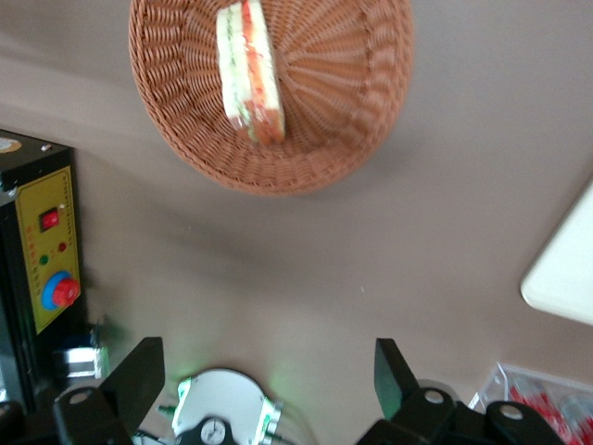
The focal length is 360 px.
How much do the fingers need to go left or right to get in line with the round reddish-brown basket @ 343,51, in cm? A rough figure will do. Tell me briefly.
I'd say 6 cm right.
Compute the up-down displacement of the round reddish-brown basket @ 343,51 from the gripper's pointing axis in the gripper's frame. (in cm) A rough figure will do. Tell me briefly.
Shift 21 cm up to line up.
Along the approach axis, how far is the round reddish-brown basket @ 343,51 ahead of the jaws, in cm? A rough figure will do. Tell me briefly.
Still 27 cm.
